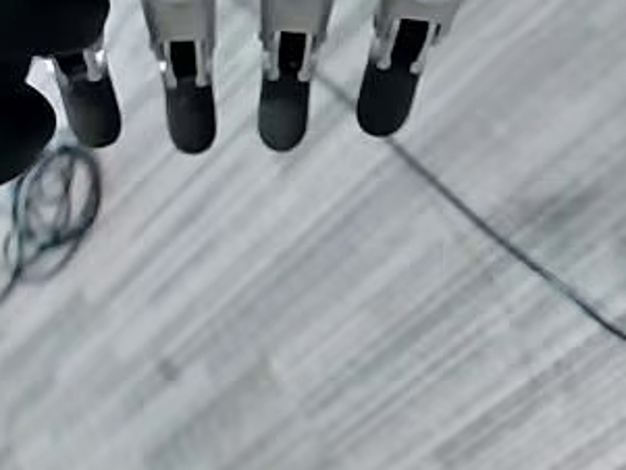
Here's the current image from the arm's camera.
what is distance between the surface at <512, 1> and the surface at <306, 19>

approximately 0.824 metres

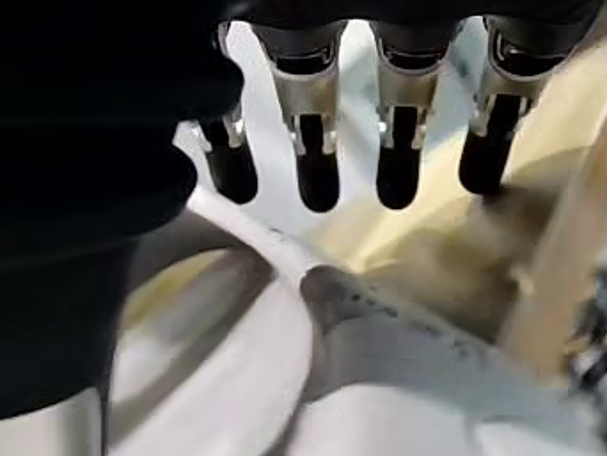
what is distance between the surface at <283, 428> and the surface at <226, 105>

approximately 0.076 metres

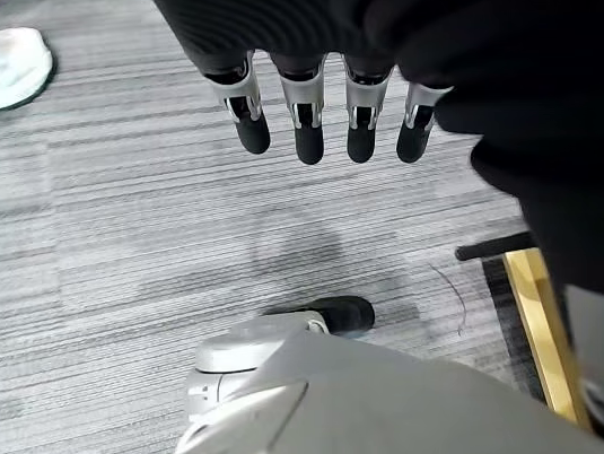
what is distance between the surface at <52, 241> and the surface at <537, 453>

approximately 0.607 metres

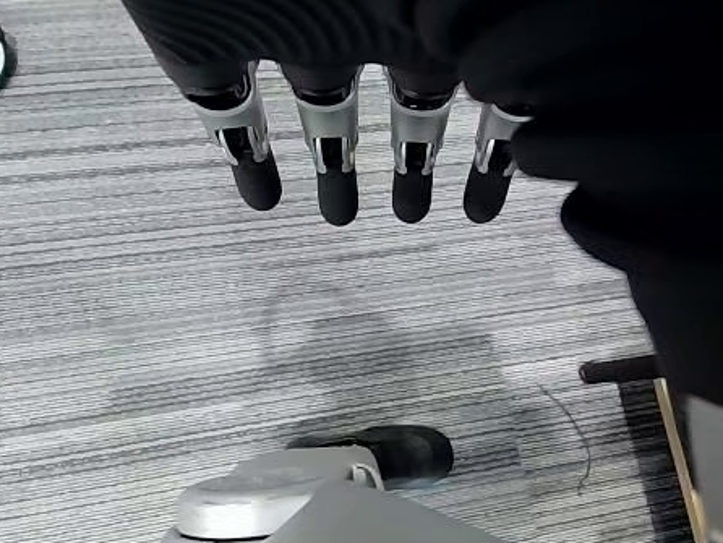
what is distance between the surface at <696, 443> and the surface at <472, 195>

approximately 0.125 metres

